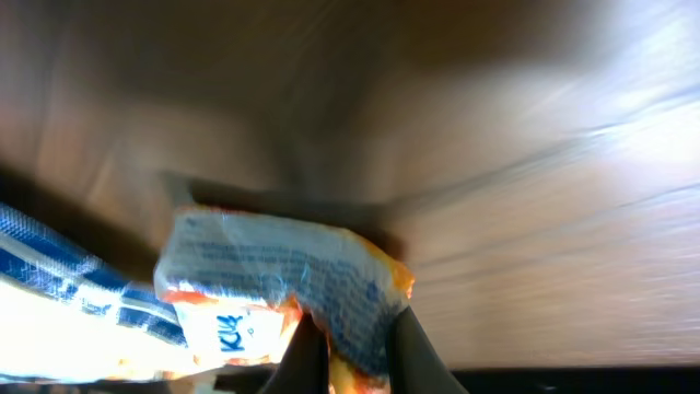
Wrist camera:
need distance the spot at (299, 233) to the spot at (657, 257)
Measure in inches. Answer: I'd say 3.0 in.
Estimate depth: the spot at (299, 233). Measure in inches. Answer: I'd say 3.1 in.
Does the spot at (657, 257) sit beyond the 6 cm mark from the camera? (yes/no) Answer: Yes.
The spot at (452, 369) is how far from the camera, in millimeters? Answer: It's 199 mm away.
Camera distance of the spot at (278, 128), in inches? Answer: Somewhere near 2.4 in.
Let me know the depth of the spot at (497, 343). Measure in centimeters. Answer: That's 14.2 cm.
